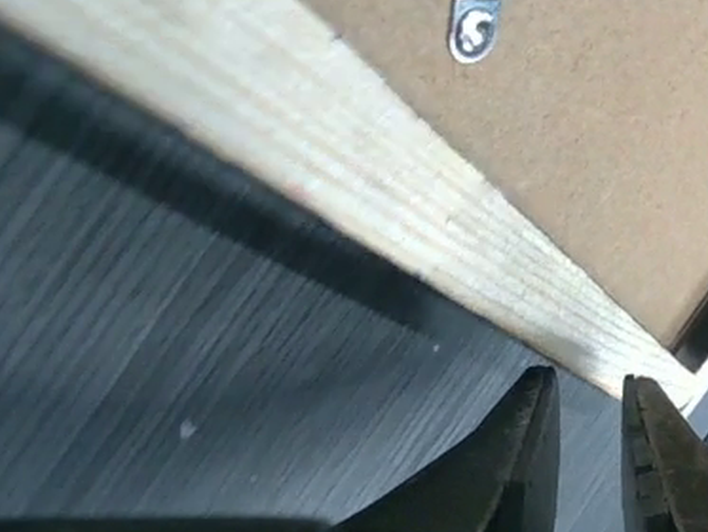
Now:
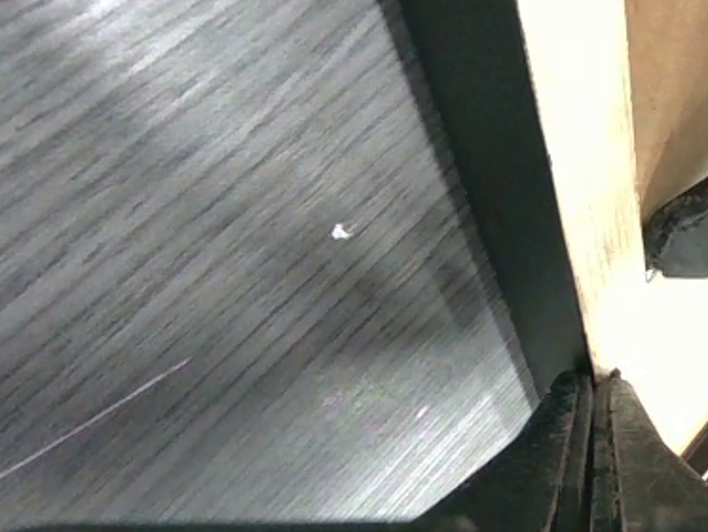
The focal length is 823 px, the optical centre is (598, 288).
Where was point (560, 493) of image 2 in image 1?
on the gripper
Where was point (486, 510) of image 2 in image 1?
on the gripper
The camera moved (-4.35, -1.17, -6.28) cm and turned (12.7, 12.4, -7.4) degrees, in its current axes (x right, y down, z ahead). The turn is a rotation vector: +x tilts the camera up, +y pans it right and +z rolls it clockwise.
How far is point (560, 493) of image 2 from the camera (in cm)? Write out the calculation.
In image 1: it moves with the camera, so can't triangulate
Depth ≈ 9.0 cm
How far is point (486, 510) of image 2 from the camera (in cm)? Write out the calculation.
In image 1: it moves with the camera, so can't triangulate
Depth ≈ 8.4 cm
